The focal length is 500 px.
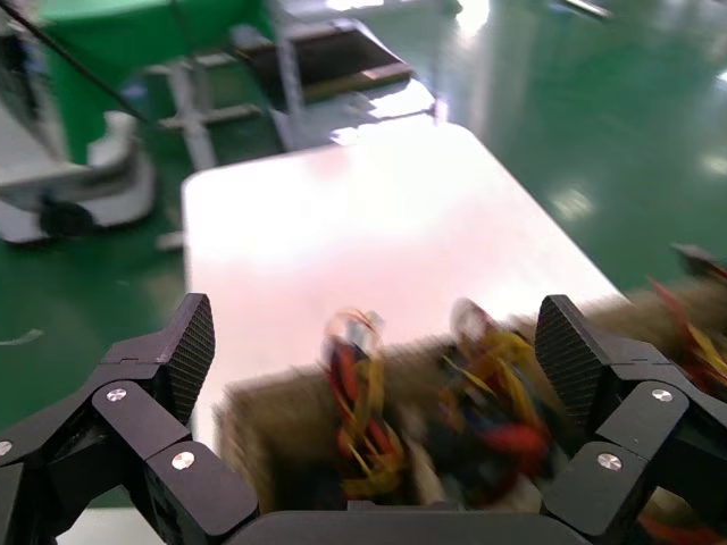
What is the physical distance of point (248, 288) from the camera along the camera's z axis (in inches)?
31.47

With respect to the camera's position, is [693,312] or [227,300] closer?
[693,312]

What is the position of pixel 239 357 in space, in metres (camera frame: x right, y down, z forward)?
(-0.178, 0.121, 0.698)

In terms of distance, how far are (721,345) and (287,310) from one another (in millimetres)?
549

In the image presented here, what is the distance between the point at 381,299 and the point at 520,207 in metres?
0.311

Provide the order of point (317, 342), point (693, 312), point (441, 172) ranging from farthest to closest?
point (441, 172)
point (317, 342)
point (693, 312)

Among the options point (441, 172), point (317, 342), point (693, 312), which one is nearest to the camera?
point (693, 312)

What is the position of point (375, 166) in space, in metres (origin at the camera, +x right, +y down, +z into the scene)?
(0.023, -0.218, 1.026)

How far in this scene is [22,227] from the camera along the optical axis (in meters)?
1.854

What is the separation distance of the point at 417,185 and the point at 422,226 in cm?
12.4

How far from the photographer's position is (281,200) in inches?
38.49

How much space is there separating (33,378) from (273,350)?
4.163ft

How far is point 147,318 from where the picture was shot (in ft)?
5.468

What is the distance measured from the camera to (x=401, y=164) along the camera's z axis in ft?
3.339

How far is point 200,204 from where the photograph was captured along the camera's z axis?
100.3 centimetres

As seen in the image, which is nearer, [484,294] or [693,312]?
[693,312]

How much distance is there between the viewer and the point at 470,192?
3.011ft

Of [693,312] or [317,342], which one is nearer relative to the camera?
[693,312]

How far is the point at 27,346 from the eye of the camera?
1.634 meters

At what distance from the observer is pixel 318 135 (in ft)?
5.986

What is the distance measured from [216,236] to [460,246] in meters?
0.444

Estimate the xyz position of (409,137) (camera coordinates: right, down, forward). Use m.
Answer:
(0.099, -0.293, 1.091)

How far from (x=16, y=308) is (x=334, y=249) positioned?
1565 millimetres
